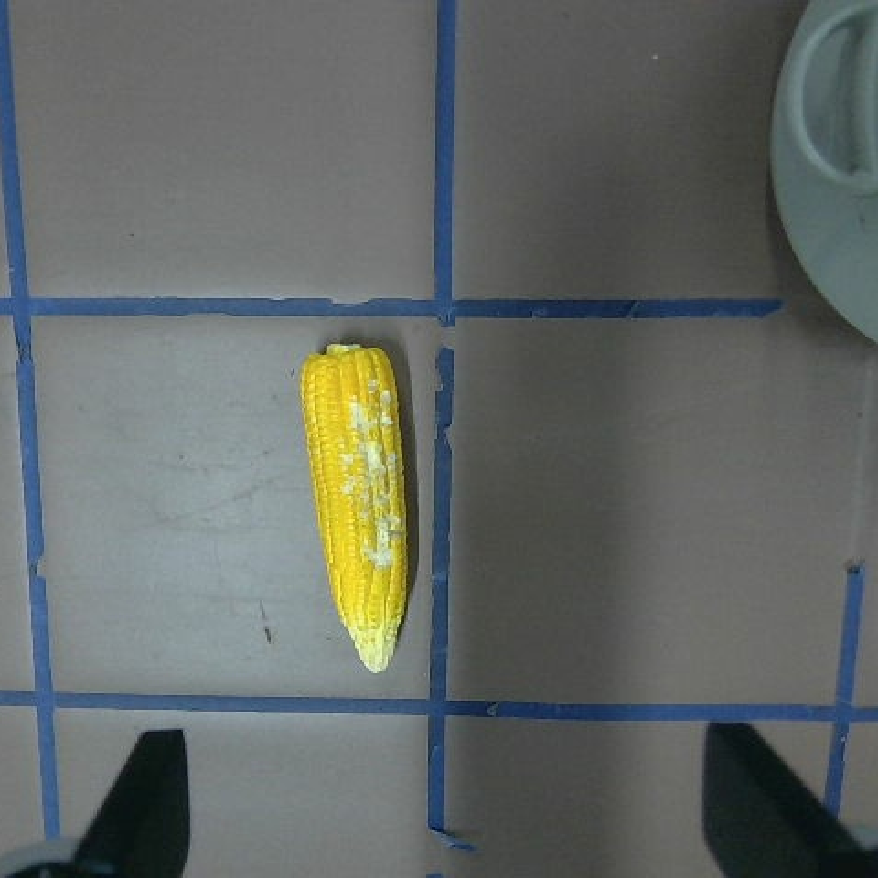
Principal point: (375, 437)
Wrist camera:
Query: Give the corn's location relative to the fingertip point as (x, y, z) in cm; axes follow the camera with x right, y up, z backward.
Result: (-2.5, 8.7, -28.9)
